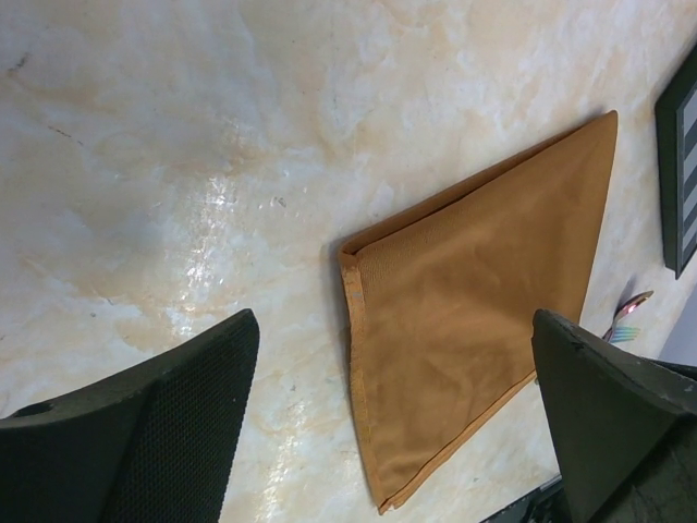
Q: If I wanted my jaws lined up with the cloth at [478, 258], how far would I slide sideways (cm)?
A: 5.1 cm right
